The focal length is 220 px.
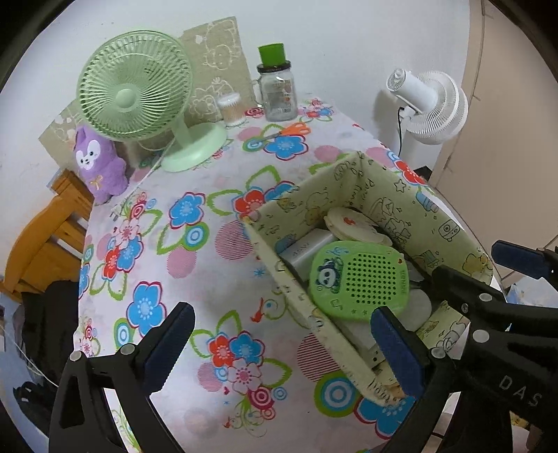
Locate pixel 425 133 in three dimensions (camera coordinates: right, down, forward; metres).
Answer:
(0.466, -0.355, 0.509)

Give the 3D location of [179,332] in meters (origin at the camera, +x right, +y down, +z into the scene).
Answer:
(-0.050, 0.044, 0.091)

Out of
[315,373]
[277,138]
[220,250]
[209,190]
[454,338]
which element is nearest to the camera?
[454,338]

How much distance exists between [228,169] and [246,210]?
0.385 feet

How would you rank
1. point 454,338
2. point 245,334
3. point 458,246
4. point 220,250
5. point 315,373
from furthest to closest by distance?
point 220,250 > point 245,334 > point 315,373 > point 458,246 > point 454,338

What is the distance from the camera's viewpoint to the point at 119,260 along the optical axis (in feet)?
1.06

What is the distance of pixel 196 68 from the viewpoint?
0.36 meters

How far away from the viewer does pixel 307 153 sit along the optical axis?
37.2 cm

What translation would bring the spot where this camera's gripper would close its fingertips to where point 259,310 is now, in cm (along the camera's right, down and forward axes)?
(-2.6, 4.6, 11.8)

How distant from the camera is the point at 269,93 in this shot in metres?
0.38

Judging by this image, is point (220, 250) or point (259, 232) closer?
point (259, 232)

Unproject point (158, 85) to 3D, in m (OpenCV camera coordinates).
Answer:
(-0.184, -0.237, 0.215)

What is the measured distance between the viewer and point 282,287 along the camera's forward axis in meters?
0.16

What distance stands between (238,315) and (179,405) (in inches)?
6.10

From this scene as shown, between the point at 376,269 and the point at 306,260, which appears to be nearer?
the point at 376,269

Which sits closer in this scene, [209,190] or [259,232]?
[259,232]

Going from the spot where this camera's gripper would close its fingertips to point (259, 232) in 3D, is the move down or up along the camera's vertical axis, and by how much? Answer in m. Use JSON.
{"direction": "up", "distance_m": 0.045}

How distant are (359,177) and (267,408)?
0.946 feet

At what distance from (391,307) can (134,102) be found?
426 millimetres

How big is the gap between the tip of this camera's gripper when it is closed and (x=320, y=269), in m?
0.07

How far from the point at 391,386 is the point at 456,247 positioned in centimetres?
14.0

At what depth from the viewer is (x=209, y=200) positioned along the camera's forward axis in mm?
350

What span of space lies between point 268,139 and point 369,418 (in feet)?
1.64

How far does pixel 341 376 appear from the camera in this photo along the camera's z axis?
19.7cm

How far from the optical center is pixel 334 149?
0.37 meters

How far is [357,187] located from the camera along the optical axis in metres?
0.25

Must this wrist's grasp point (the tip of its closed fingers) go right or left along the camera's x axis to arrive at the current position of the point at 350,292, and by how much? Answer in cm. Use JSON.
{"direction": "right", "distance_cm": 5.9}
